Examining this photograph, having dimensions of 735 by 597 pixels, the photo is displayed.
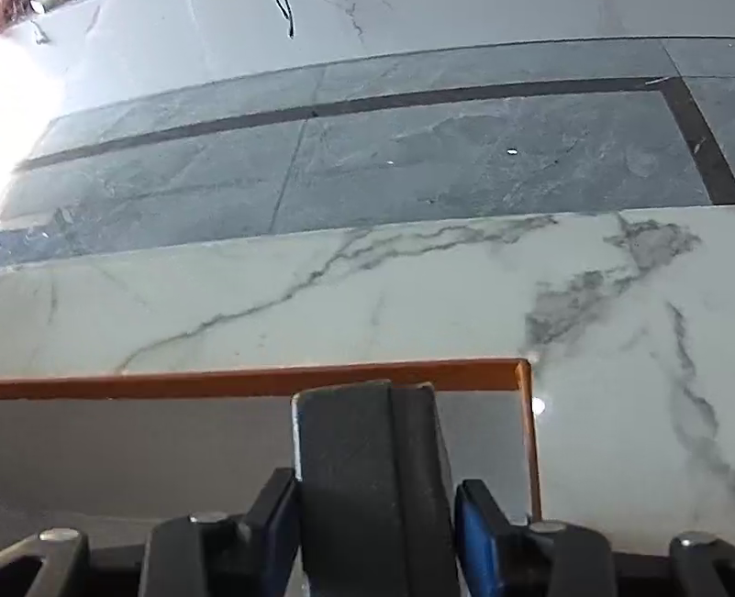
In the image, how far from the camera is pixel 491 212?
110.2 centimetres

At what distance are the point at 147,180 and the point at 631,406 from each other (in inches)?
50.44

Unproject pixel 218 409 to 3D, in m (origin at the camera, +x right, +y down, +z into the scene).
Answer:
(-0.054, 0.040, 0.243)

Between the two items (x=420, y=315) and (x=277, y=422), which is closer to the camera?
(x=277, y=422)

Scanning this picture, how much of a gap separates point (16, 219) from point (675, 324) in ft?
4.92

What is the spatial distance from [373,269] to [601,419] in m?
0.17

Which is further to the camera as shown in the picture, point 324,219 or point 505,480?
point 324,219

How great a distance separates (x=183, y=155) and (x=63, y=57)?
55.9cm

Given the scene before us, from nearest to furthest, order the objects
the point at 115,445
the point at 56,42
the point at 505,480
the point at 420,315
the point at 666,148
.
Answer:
the point at 505,480, the point at 115,445, the point at 420,315, the point at 666,148, the point at 56,42

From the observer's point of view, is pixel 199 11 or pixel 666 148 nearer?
pixel 666 148

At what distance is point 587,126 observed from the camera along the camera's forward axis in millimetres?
1227

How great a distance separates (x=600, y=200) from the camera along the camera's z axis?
107.5 cm

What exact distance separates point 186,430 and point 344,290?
0.18 meters

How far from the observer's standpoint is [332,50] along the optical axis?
157.9 centimetres

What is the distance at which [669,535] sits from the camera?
27.0cm

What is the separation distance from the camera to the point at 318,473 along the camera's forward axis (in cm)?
12.7

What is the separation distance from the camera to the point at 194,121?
154.9cm

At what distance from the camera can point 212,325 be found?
16.65 inches

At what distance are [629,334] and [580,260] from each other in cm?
6.4

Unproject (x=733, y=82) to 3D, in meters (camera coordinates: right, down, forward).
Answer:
(0.773, -0.469, 1.267)

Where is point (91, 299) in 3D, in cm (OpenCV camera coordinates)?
(-19.9, -0.1, 47.0)

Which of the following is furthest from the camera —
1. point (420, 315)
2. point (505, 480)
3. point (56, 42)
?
point (56, 42)

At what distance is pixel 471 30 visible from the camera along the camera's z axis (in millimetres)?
1503
